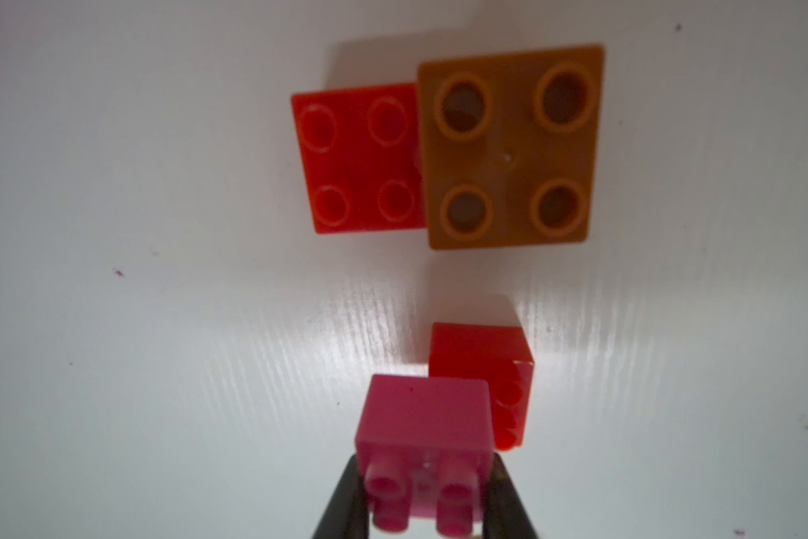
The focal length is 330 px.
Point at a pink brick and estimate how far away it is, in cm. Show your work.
Pixel: (424, 430)
Edge pixels: (356, 450), (492, 460)
Size in the image = √((492 − 356)² + (460 − 450)²) = 136 px
Actual size ≈ 3.2 cm
Distance = focal length × actual size ÷ size in the image = 330 × 3.2 ÷ 136 = 7.8 cm
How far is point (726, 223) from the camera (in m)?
0.100
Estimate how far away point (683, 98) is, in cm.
9.0
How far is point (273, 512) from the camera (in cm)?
15.1
